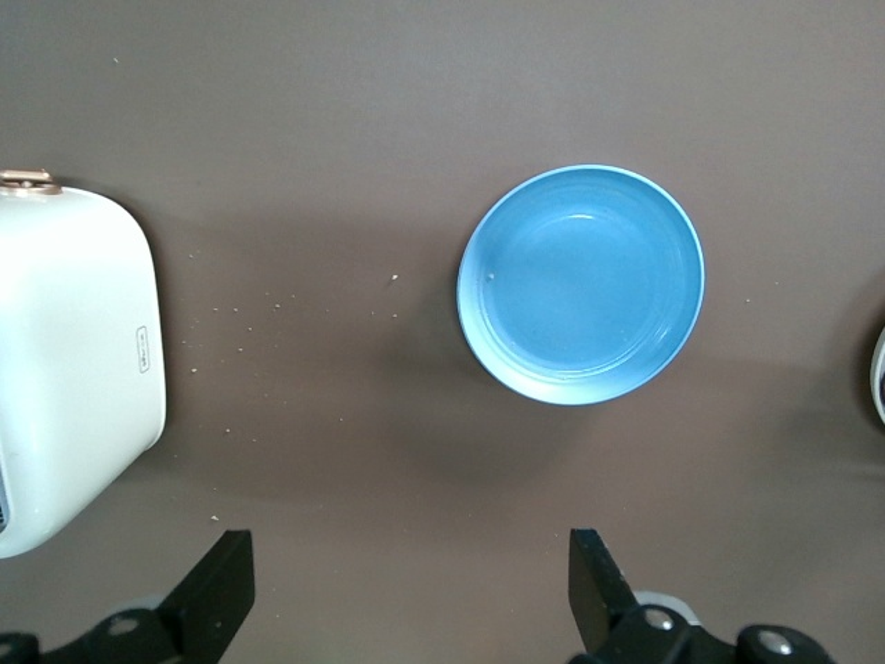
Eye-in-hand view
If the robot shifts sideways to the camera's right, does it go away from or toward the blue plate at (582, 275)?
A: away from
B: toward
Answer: B
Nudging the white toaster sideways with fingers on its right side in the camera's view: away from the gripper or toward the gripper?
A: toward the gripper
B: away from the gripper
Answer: B
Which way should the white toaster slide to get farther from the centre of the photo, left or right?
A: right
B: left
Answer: B
